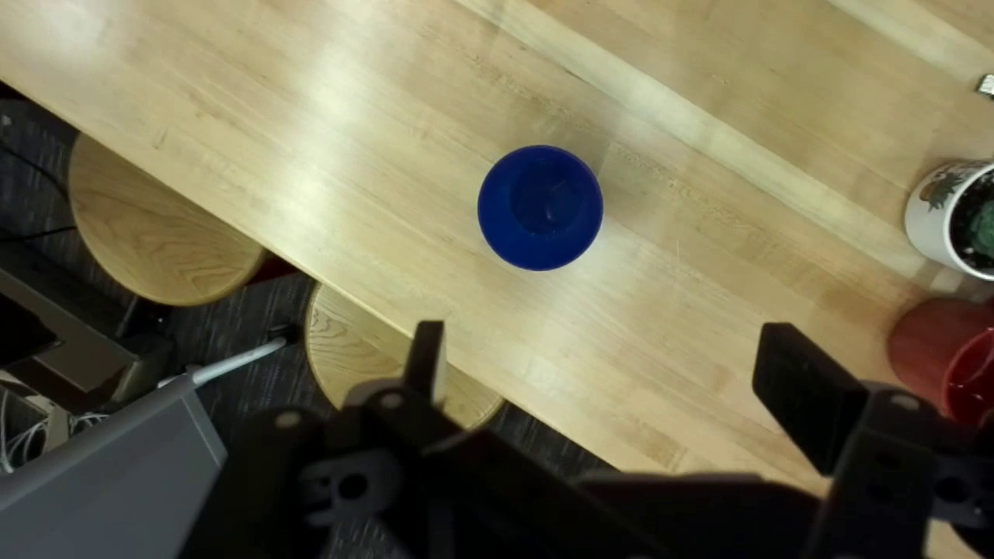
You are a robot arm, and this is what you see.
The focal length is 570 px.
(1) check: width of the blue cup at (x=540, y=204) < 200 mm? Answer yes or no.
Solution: Yes.
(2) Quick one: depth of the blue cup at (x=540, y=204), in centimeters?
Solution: It's roughly 39.4 cm from the lens.
